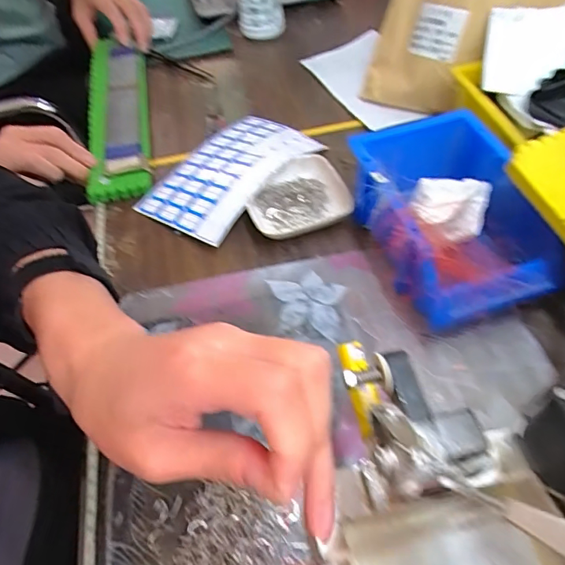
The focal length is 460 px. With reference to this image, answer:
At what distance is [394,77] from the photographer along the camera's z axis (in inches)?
22.43

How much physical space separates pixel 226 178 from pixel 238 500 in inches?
12.30

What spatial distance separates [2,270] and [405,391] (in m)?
0.257

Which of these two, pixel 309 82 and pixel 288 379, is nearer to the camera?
pixel 288 379

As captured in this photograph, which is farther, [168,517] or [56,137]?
[56,137]

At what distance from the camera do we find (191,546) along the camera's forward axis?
293 millimetres

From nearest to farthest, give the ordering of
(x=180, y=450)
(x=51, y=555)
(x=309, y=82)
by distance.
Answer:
1. (x=180, y=450)
2. (x=51, y=555)
3. (x=309, y=82)

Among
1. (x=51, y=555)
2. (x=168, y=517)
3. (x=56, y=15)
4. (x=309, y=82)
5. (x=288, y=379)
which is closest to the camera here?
(x=288, y=379)

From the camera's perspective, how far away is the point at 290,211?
0.478 meters

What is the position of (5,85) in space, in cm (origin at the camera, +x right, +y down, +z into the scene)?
(-45.8, -32.6, 76.5)

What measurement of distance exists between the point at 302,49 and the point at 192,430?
79.9 cm

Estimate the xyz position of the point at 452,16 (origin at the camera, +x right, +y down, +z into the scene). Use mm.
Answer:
(188, -294, 513)

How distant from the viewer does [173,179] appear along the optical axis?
0.506 m

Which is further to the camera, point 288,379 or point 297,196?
point 297,196

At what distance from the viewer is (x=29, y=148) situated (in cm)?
47.7

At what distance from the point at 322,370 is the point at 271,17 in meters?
0.698

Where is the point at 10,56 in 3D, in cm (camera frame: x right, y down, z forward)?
(-43.6, -36.2, 74.3)

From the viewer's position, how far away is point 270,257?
0.441 metres

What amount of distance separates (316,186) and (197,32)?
45.1cm

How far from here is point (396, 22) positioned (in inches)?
24.63

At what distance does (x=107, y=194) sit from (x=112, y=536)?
1.102 feet

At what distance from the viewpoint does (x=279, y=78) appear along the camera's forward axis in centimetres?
65.7

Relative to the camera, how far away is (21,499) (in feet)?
1.352
